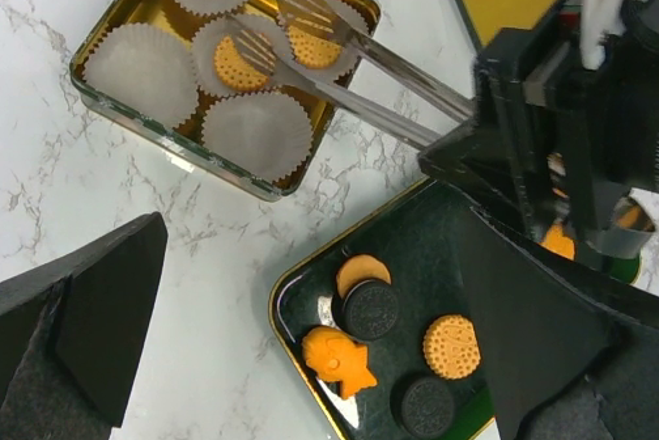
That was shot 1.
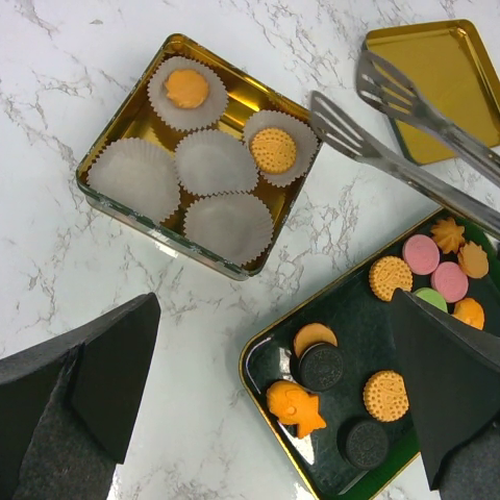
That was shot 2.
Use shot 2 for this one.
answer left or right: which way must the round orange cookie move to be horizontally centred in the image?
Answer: Left.
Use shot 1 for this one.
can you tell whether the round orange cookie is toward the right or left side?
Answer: Right.
